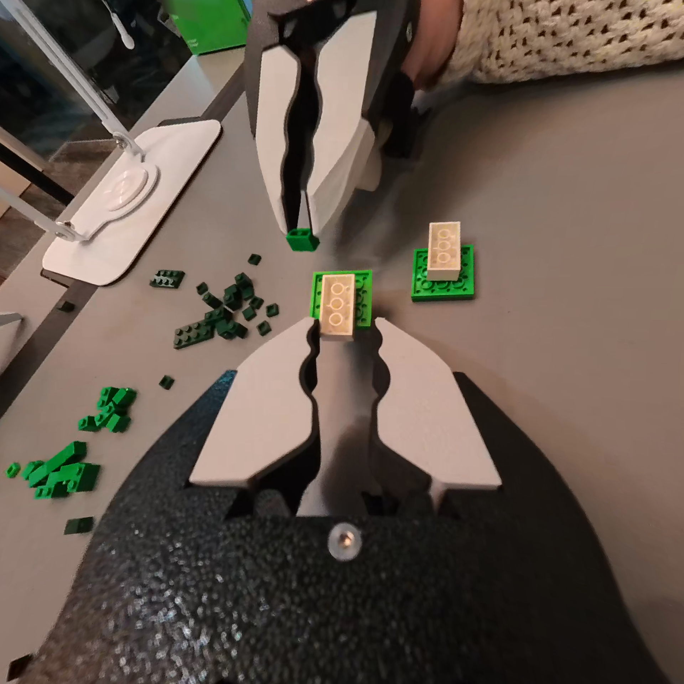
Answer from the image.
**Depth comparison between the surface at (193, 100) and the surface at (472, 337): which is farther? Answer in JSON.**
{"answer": "surface at (193, 100)"}

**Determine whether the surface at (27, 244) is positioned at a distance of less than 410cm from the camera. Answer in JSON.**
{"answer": true}

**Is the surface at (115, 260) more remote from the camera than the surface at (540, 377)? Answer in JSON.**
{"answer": true}

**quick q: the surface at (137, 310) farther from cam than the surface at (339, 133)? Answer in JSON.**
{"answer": true}

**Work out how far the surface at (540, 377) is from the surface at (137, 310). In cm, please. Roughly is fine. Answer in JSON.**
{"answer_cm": 29}

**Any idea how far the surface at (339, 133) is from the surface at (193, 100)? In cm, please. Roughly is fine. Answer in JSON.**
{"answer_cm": 39}

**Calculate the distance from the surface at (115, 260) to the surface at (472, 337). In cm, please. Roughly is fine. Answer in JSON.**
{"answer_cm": 33}

